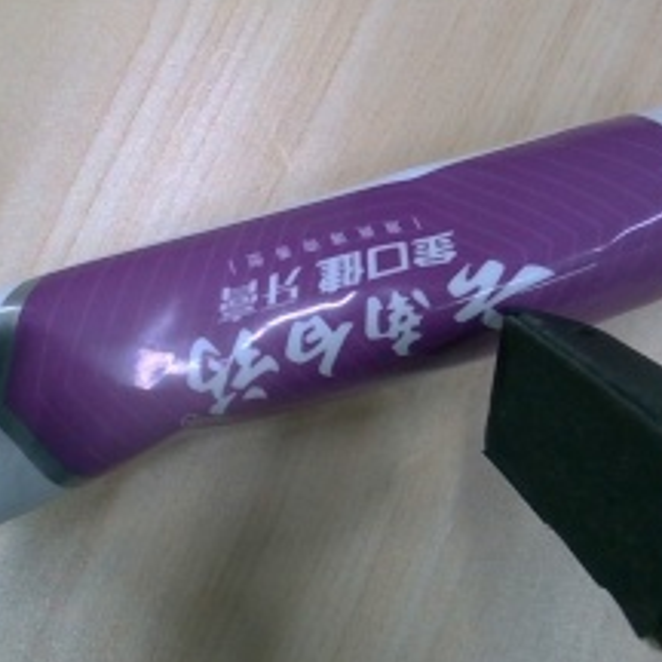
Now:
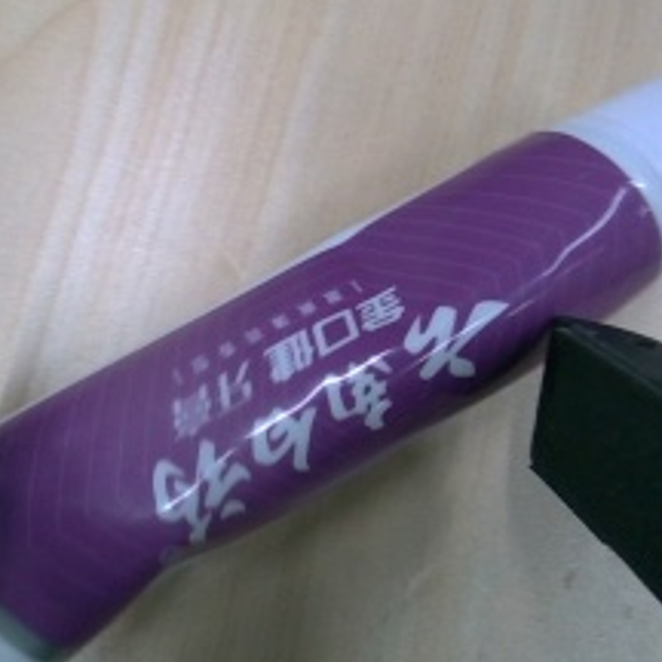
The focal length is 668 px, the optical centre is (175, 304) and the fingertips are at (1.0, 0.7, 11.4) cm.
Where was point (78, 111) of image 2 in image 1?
out of view
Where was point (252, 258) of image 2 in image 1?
[303, 153]
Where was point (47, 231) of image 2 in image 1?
[115, 99]
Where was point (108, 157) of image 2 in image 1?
[182, 40]
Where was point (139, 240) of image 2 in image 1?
[199, 121]
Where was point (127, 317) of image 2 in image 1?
[178, 189]
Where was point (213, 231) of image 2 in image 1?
[269, 122]
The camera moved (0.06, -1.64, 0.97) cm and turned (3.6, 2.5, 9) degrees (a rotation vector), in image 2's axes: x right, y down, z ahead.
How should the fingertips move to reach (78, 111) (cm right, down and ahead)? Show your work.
Match in image 1: out of view, so can't triangulate
Depth by eye ~ 13.4 cm
Right of the camera = (x - centre x) * depth / focal length = (78 - 175) * 13.4 / 668 = -1.9 cm
Down from the camera = (y - centre y) * depth / focal length = (111 - 304) * 13.4 / 668 = -3.9 cm
Offset = (right, down, depth) - fingertips = (-1.9, -3.9, 13.4) - (1.0, 0.7, 11.4) = (-2.9, -4.6, 2.0) cm
Between the fingers? no
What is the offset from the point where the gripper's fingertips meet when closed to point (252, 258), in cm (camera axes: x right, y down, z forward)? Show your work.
Match in image 1: (303, 153)
Lens distortion: small
Without the rotation = (303, 153) rotated by (-3.6, -2.5, -9) degrees = (250, 182)
Parallax in y = 182 - 258 = -76 px
Pixels from centre = 182 - 304 = -122 px
Depth = (focal length * move down - pixels from centre * move ahead) / parallax = (668 * (-1.64) - (-122) * 0.97) / (-76) = (-1095.52 - (-118.34)) / (-76) = -977.18 / (-76) = 12.9 cm
Right of the camera = (x - centre x) * depth / focal length = (252 - 175) * 12.9 / 668 = 1.5 cm
Down from the camera = (y - centre y) * depth / focal length = (258 - 304) * 12.9 / 668 = -0.9 cm
Offset = (right, down, depth) - fingertips = (1.5, -0.9, 12.9) - (1.0, 0.7, 11.4) = (0.5, -1.6, 1.5) cm
Between the fingers? no
